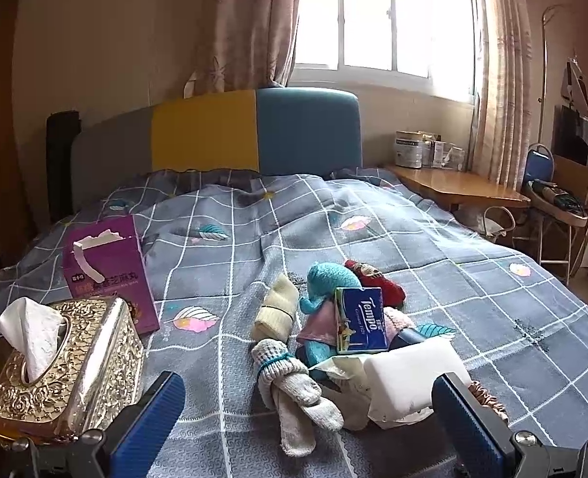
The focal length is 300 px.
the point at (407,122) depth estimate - 1.337 meters
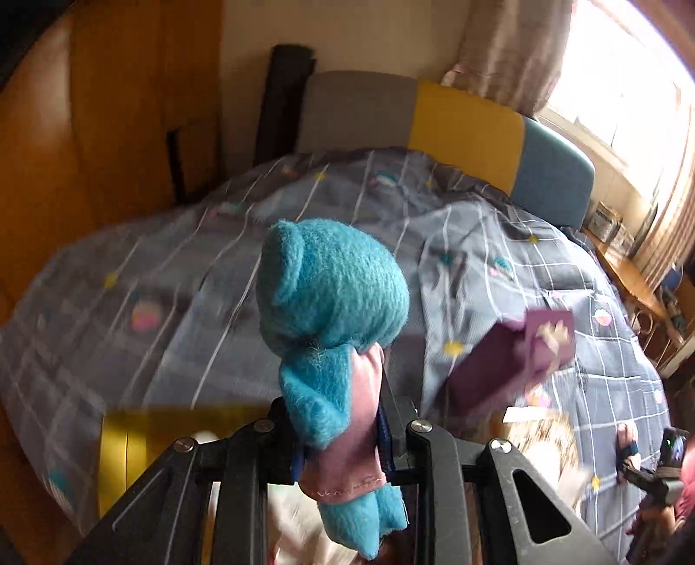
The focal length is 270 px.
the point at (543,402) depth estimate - 0.287 meters
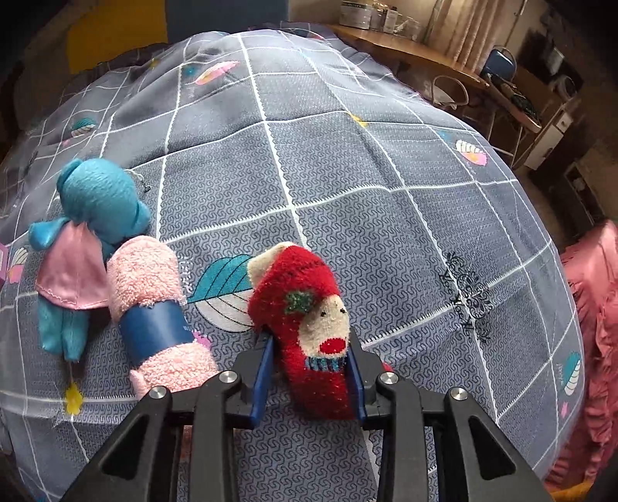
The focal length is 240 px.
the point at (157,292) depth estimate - 0.108 meters
